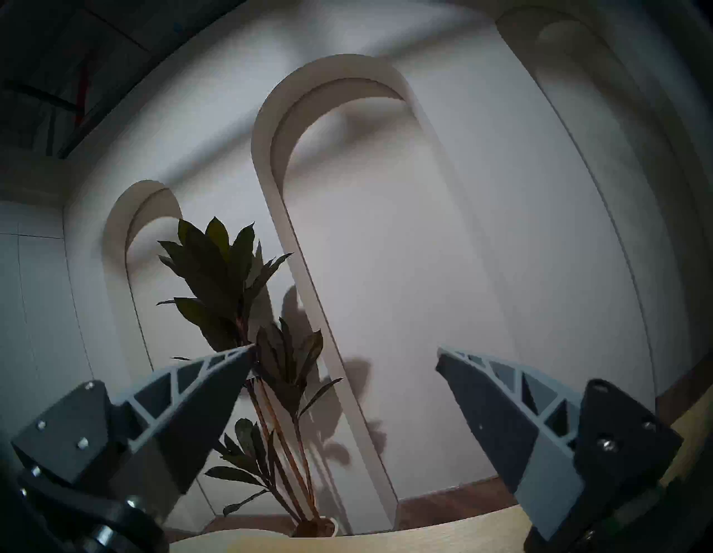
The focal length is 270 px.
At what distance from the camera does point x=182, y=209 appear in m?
1.35 m.
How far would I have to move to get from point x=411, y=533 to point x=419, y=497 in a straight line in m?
1.26 m.
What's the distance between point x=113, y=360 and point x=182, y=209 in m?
1.12 m.
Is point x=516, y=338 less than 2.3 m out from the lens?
Yes.
